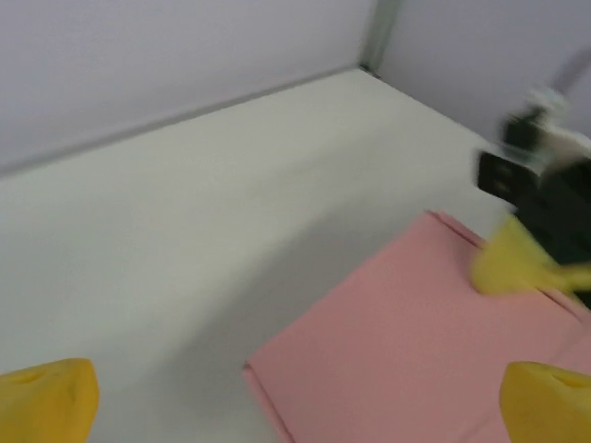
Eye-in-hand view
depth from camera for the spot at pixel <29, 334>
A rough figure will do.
In this image, the depth of the spot at pixel <29, 334> is roughly 29 centimetres.
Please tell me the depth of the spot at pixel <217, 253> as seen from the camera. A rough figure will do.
Measured from the camera, the spot at pixel <217, 253> is 38 centimetres away.
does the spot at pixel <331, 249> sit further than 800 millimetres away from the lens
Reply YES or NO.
NO.
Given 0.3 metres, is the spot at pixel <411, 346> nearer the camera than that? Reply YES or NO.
YES.
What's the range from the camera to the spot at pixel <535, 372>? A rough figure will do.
Seen from the camera, the spot at pixel <535, 372> lies at a depth of 8 centimetres.
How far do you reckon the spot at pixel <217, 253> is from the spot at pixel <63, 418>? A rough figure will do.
The actual distance between the spot at pixel <217, 253> and the spot at pixel <63, 418> is close to 30 centimetres.
